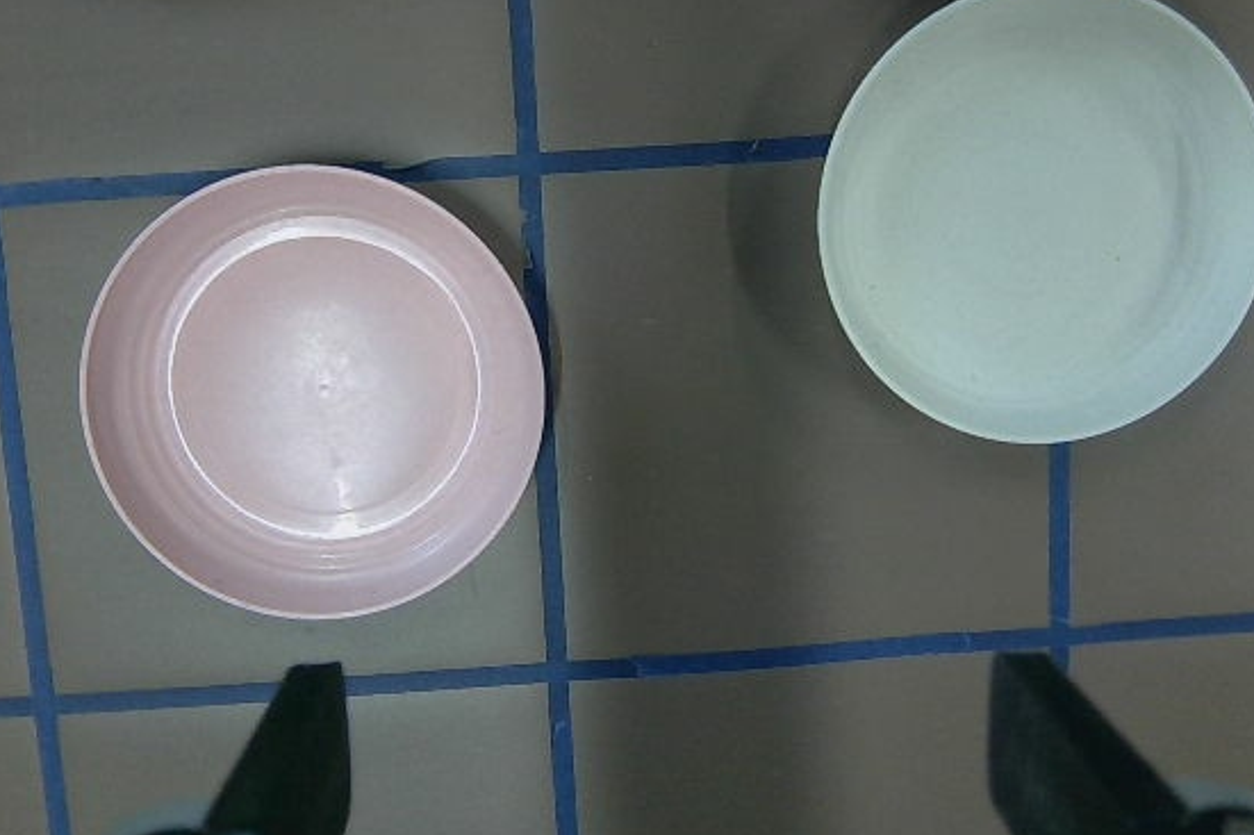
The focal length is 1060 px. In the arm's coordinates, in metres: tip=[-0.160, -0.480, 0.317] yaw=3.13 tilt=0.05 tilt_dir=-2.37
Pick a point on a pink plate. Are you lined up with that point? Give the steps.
Pink plate: at (312, 390)
Where the gripper would land: (584, 375)
Offset right in the image ≈ -0.126 m
Offset up in the image ≈ -0.003 m
Image right, in the arm's axes = (cos(yaw), sin(yaw)) = (cos(3.13), sin(3.13)) = (-1.000, 0.012)
Image up, in the arm's axes = (-sin(yaw), cos(yaw)) = (-0.012, -1.000)
Move = offset right × image right + offset up × image up = -0.126 × (-1.000, 0.012) + (-0.003) × (-0.012, -1.000) = (0.126, 0.001) m
Goal = tip + move = (-0.160, -0.480) + (0.126, 0.001) = (-0.034, -0.479) m
Length of the move = √(0.126² + 0.001²) = 0.126 m
Lined up (within 0.02 m)? 0.126 ≥ 0.02, so no
